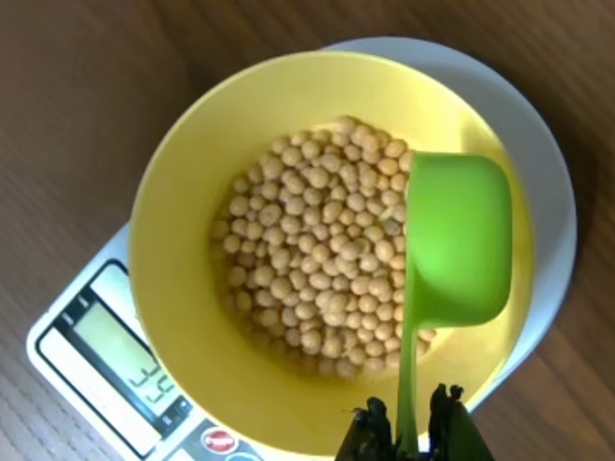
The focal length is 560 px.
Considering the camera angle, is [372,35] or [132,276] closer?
[132,276]

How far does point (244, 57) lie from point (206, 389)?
14.9 cm

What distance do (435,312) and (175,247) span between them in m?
0.099

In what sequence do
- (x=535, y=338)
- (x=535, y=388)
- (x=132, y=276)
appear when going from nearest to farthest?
(x=132, y=276)
(x=535, y=338)
(x=535, y=388)

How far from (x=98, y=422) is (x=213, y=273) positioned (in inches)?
3.75

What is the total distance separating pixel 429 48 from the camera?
0.206 m

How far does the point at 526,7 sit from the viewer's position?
0.770 ft

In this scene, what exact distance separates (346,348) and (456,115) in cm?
9.0

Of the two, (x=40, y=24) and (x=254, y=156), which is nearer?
(x=254, y=156)

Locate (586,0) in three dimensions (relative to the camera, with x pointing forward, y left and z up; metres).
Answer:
(0.230, -0.122, 0.101)

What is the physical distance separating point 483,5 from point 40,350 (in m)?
0.240

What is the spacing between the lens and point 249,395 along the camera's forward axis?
18.2 centimetres

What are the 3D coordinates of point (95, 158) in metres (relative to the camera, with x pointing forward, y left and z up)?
(0.265, 0.092, 0.032)

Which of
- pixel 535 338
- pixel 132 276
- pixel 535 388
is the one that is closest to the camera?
pixel 132 276

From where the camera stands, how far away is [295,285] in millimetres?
200

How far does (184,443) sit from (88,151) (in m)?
0.134

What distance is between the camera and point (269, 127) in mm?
195

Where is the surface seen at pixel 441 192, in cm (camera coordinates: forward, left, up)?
(12.0, -3.0, 0.8)

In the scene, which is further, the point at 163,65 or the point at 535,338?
the point at 163,65

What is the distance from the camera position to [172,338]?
0.580 ft

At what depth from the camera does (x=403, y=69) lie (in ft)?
0.528

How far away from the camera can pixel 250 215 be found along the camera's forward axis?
0.203m

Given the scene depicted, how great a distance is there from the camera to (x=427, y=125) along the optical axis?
18.0 cm
